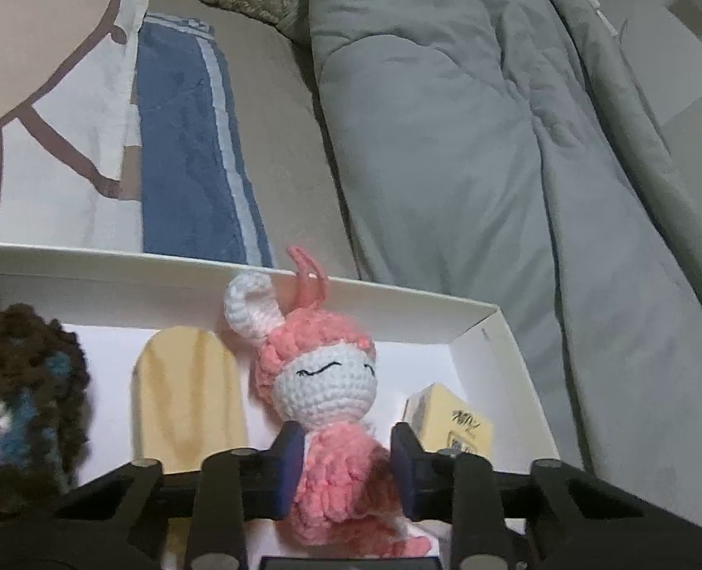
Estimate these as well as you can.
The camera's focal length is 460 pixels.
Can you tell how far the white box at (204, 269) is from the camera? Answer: approximately 17.5 cm
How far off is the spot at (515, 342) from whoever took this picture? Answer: approximately 29.1 cm
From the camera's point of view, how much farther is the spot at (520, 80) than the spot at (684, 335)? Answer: approximately 15.6 cm
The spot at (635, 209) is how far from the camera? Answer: approximately 41.6 cm
